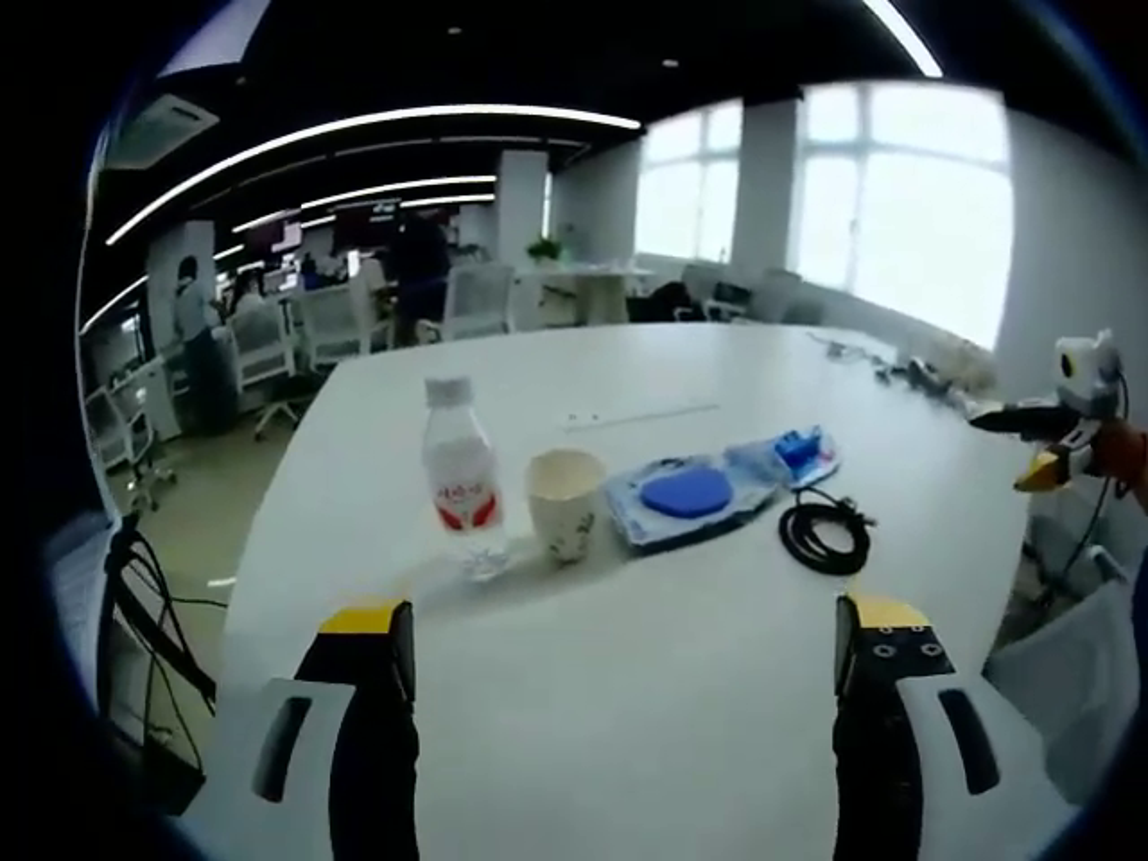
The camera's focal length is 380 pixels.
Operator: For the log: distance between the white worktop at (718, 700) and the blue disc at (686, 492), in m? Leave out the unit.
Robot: 0.229
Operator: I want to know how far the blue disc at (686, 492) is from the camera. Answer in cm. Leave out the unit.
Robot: 40.5
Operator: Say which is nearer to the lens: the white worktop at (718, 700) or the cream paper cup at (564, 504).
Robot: white worktop
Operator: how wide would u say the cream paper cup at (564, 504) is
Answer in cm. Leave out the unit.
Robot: 5.4
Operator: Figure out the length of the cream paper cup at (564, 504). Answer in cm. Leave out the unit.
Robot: 10.1
